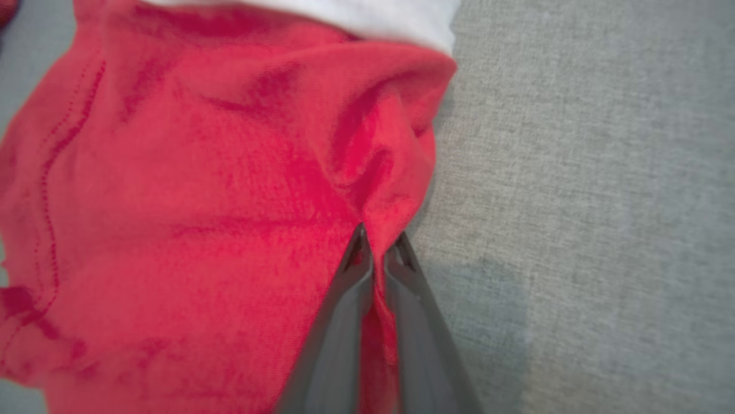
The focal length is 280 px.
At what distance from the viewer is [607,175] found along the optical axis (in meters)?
0.092

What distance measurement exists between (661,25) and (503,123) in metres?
0.074

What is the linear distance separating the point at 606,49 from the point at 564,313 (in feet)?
0.322

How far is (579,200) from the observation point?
0.092m

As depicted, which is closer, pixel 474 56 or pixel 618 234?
pixel 618 234

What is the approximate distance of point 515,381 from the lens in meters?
0.086

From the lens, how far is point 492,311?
0.299ft

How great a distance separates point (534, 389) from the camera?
8.5 cm

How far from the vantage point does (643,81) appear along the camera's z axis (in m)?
0.097

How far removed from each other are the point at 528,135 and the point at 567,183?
21mm

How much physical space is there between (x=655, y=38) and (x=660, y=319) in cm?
10.2

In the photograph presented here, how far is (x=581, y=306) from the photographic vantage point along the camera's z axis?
0.086m

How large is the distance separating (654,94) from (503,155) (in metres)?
0.057

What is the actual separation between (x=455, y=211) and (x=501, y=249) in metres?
0.019

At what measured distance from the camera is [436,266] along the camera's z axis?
0.097 meters

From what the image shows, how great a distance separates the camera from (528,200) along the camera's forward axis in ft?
0.313

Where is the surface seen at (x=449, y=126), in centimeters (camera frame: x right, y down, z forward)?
(3.1, -3.0, 10.7)

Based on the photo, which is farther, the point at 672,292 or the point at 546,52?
the point at 546,52

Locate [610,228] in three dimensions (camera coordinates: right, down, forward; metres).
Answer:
(0.078, 0.007, 0.089)

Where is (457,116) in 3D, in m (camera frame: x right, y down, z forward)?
(0.034, -0.034, 0.108)
